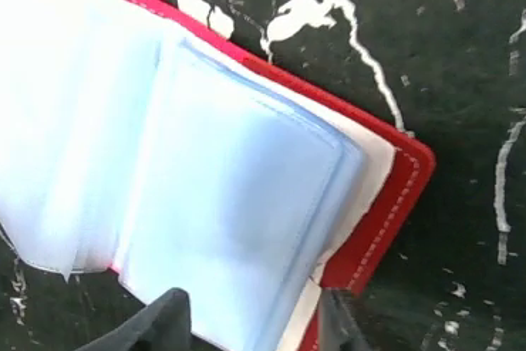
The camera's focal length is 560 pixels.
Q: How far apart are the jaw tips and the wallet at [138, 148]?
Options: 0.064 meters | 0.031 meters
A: 0.064 meters
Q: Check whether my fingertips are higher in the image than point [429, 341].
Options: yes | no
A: yes
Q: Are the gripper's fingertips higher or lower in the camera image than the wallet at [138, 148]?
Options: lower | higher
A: lower
